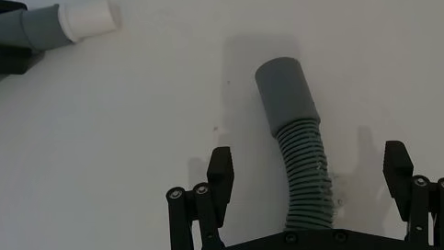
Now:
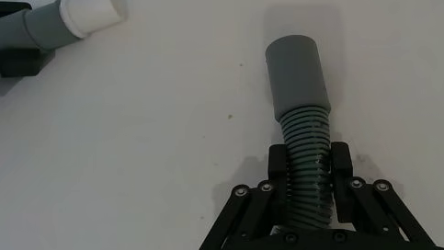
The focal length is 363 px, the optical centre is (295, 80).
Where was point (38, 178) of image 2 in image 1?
[12, 176]
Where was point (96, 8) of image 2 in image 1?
[92, 16]
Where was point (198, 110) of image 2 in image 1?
[183, 120]
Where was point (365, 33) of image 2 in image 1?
[341, 63]
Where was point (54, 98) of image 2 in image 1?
[38, 98]
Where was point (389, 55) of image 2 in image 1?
[361, 84]
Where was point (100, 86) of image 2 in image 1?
[87, 90]
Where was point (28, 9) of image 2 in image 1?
[24, 10]
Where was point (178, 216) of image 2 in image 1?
[156, 219]
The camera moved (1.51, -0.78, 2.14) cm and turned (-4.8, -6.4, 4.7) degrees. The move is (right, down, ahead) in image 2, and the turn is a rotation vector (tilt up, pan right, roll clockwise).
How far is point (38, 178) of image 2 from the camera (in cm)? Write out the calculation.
Same point in image 1: (12, 176)
Lens distortion: small
Without the rotation = (12, 176) rotated by (4.8, 6.4, -4.7) degrees = (83, 157)
Parallax in x = 83 − 38 = 45 px
Pixels from centre = 83 − 295 = -212 px
Depth = (focal length × move right − pixels from centre × move ahead) / parallax = (363 × 1.51 − (-212) × 2.14) / 45 = (548.13 − (-453.68)) / 45 = 1001.81 / 45 = 22.3 cm
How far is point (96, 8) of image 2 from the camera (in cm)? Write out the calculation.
Same point in image 1: (92, 16)
Lens distortion: small
Without the rotation = (92, 16) rotated by (4.8, 6.4, -4.7) degrees = (134, 3)
Parallax in x = 134 − 96 = 38 px
Pixels from centre = 134 − 295 = -161 px
Depth = (focal length × move right − pixels from centre × move ahead) / parallax = (363 × 1.51 − (-161) × 2.14) / 38 = (548.13 − (-344.54)) / 38 = 892.67 / 38 = 23.5 cm
